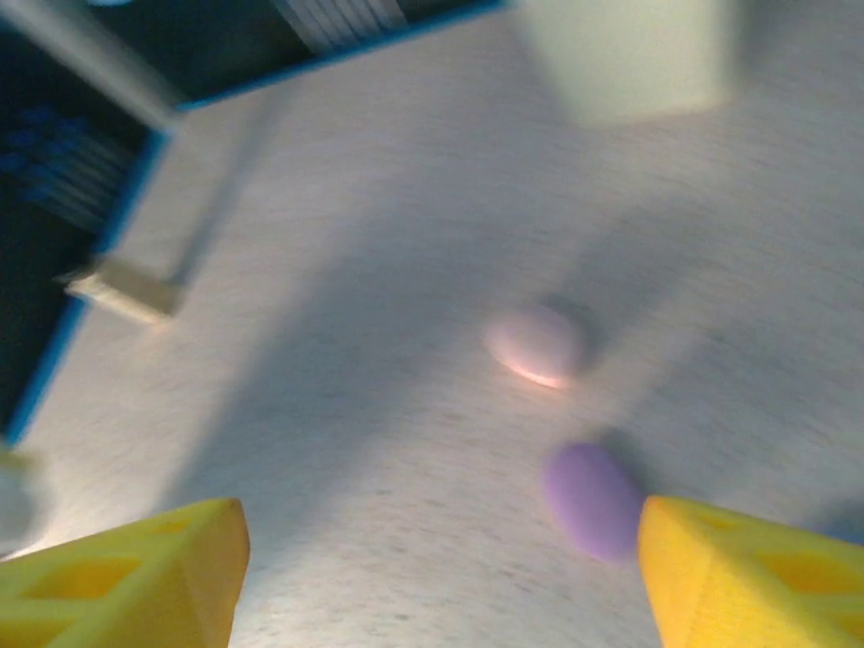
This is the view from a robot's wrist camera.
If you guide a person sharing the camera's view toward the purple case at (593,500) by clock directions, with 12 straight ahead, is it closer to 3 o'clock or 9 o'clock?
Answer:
3 o'clock
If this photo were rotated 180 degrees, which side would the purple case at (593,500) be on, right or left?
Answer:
Left
